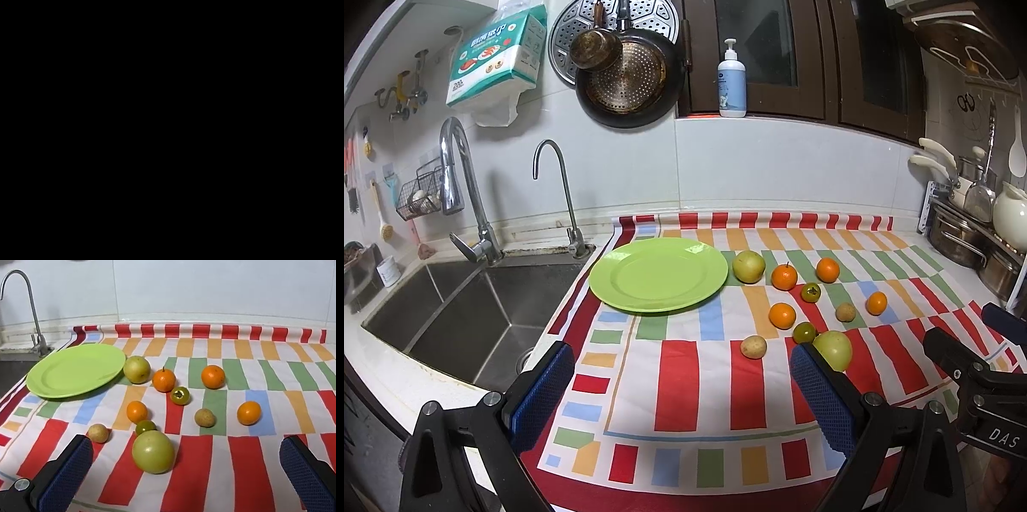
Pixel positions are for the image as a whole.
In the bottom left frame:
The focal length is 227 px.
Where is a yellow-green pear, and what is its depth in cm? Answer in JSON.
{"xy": [137, 369], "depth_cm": 38.6}
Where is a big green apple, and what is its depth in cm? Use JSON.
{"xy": [153, 451], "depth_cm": 23.1}
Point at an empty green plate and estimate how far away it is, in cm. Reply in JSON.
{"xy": [76, 370], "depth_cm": 44.3}
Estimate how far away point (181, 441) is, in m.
0.287
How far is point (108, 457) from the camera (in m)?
0.261
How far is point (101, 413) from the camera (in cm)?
33.4
